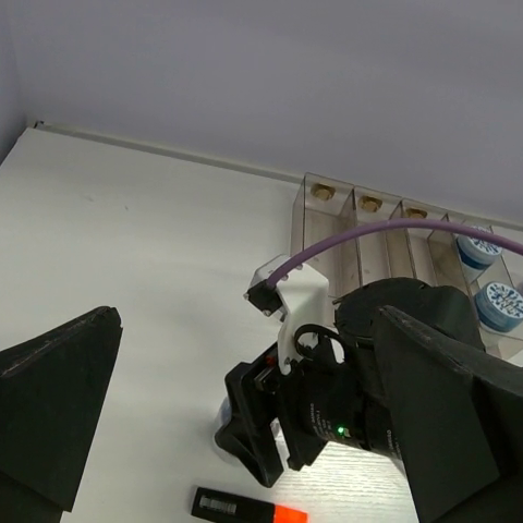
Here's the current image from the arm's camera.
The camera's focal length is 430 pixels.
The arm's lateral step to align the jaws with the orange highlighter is 0.04 meters left.
